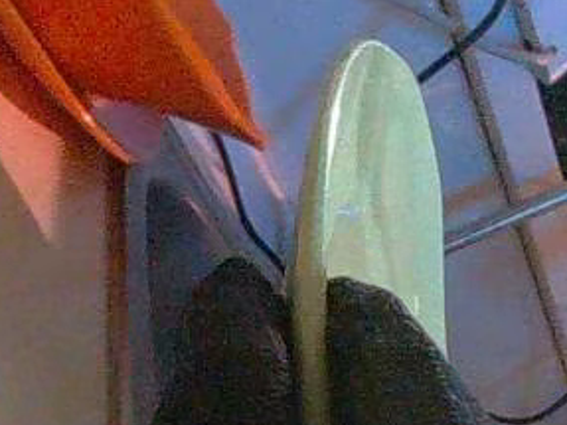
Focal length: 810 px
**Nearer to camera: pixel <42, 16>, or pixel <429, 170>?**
pixel <429, 170>

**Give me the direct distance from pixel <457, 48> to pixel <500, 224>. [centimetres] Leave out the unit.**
16.2

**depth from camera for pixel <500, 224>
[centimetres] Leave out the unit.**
60.1

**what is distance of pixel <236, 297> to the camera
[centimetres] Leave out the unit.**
8.3

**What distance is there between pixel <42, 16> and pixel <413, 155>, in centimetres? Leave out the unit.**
13.9

